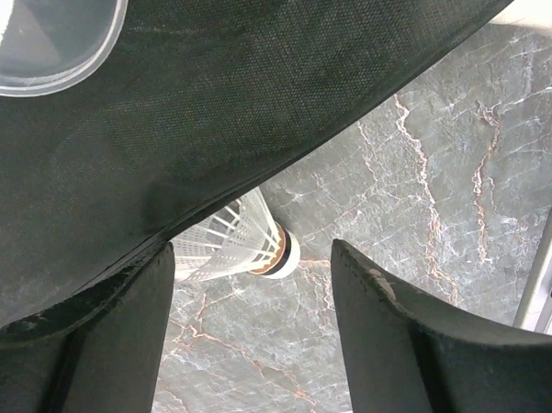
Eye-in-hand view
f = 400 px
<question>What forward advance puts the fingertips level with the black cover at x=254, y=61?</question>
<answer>14 millimeters.</answer>
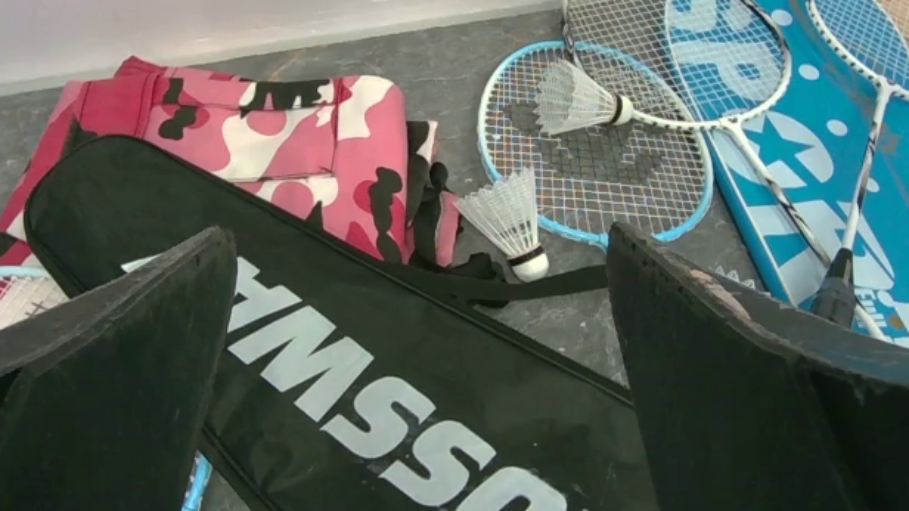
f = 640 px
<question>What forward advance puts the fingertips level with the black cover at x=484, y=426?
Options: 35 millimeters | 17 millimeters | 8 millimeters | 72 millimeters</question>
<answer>35 millimeters</answer>
